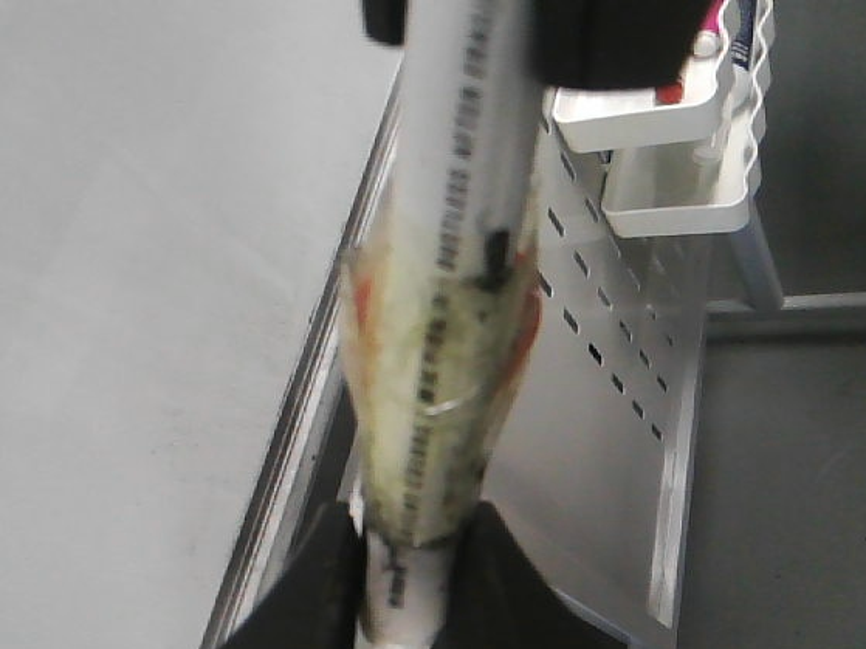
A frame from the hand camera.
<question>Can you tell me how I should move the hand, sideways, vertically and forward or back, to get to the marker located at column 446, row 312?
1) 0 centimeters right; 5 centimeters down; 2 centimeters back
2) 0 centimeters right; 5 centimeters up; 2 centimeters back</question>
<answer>2)</answer>
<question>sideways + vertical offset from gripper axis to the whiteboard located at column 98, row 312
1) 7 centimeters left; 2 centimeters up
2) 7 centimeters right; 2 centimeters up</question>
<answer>1)</answer>
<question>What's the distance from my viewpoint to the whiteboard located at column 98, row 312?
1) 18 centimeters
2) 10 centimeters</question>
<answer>1)</answer>
